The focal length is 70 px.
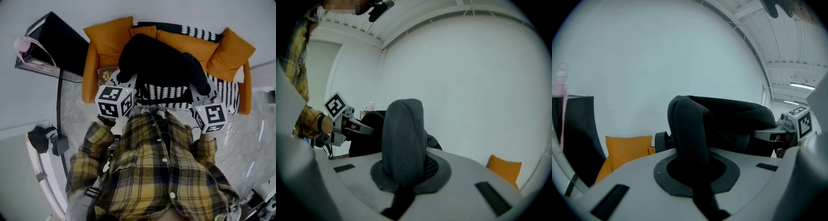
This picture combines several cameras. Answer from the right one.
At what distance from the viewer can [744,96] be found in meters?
1.055

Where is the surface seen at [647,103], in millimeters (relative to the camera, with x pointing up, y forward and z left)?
(57, 487, 325)

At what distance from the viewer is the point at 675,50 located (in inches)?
18.83

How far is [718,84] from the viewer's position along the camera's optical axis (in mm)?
736

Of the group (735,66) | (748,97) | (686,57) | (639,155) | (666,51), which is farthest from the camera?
(748,97)

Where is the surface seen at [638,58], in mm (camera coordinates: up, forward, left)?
(396, 381, 389)

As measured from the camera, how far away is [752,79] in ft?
3.827

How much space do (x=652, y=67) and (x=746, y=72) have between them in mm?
1538

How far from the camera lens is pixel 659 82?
49.4cm

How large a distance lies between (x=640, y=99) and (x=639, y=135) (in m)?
0.305

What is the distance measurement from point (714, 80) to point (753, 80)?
1355 millimetres

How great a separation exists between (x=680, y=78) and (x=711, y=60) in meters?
0.428

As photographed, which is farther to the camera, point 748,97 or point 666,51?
point 748,97

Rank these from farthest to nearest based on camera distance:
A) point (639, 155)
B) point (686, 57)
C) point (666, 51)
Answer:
1. point (686, 57)
2. point (666, 51)
3. point (639, 155)

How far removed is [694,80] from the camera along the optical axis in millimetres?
611

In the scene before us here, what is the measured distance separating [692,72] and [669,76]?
208 millimetres

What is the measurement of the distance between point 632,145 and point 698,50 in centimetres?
99.2

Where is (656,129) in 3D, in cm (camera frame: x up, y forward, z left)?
(-16.7, 55.0, 28.9)

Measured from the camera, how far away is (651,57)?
418 mm

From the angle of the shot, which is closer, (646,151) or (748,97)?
(646,151)

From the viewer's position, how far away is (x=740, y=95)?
3.199ft

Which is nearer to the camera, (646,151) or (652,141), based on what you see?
(646,151)

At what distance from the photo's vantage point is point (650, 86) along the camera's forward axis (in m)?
0.470
